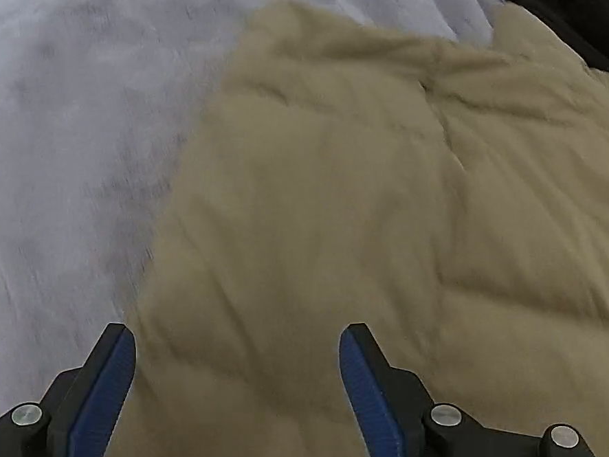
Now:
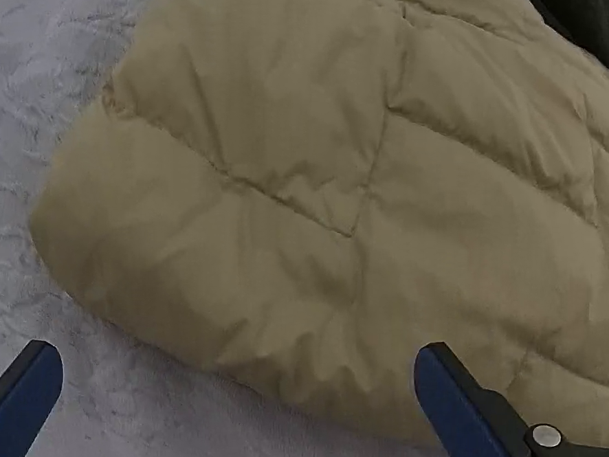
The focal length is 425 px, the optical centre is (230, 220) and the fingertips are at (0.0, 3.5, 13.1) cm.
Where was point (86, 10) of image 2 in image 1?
[103, 180]
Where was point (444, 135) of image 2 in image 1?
[502, 301]
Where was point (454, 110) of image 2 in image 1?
[512, 269]
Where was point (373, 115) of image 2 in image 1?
[425, 294]
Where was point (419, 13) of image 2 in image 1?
[462, 123]
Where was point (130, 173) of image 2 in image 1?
[184, 415]
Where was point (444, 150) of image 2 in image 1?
[502, 321]
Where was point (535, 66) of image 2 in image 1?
[591, 164]
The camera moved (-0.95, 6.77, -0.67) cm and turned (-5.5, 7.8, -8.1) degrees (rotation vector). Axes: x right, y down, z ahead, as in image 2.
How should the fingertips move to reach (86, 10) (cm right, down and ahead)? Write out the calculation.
Same point in image 1: (103, 180)
Lens distortion: too large to triangulate
Estimated depth ≈ 20.9 cm
Right of the camera ≈ -8.1 cm
Down from the camera ≈ -11.8 cm
Offset = (right, down, depth) − fingertips = (-8.1, -11.8, 20.9) − (0.0, 3.5, 13.1) = (-8.1, -15.3, 7.8) cm
Would the fingertips close on that exact spot? no
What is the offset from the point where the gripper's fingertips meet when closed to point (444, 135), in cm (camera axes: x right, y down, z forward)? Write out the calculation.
Same point in image 1: (502, 301)
Lens distortion: too large to triangulate
Estimated depth ≈ 16.5 cm
Right of the camera ≈ 9.3 cm
Down from the camera ≈ -3.7 cm
Offset = (right, down, depth) − fingertips = (9.3, -3.7, 16.5) − (0.0, 3.5, 13.1) = (9.3, -7.2, 3.4) cm
Would the fingertips close on that exact spot? no
